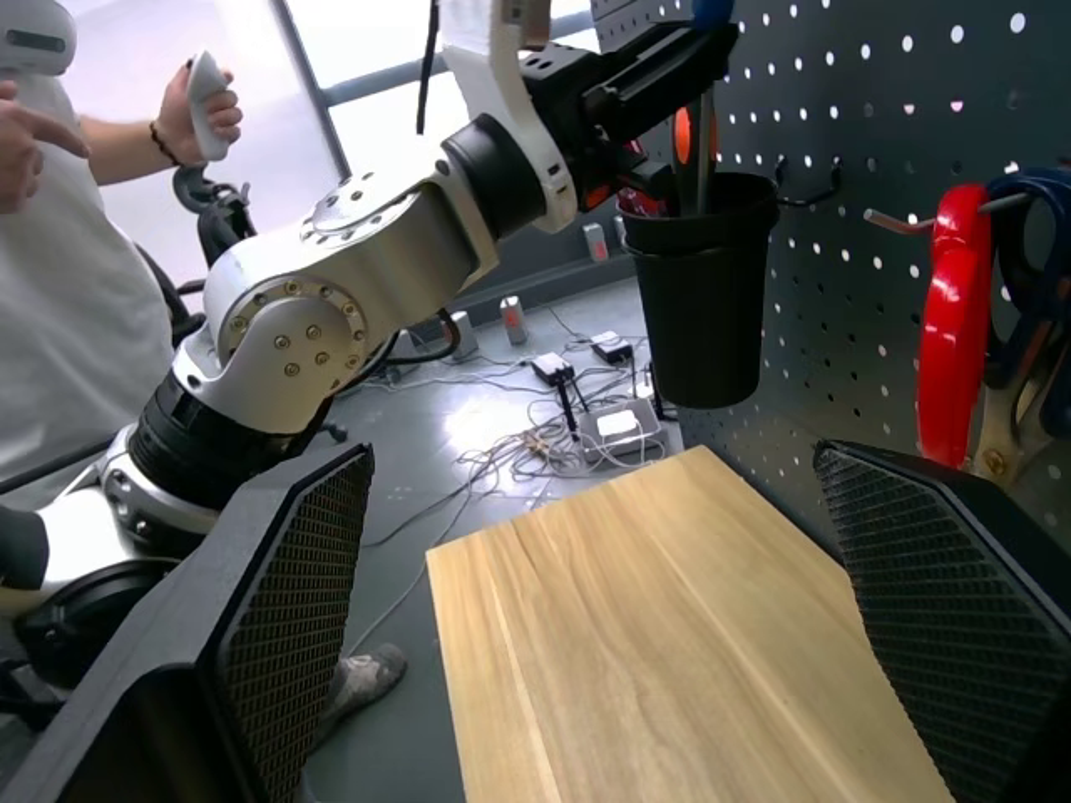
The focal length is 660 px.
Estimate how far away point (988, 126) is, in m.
0.245
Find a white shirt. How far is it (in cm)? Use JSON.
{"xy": [84, 313], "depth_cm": 77.1}
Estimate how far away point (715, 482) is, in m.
0.572
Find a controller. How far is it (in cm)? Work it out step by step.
Position in the image: (206, 76)
Edge pixels: (206, 50), (209, 161)
Apparent size = √((209 - 206)² + (161 - 50)²) = 111 px
True size ≈ 13.2 cm
Distance from the camera = focal length · true size / apparent size = 660 · 13.2 / 111 = 78.5 cm
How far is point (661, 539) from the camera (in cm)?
52.0
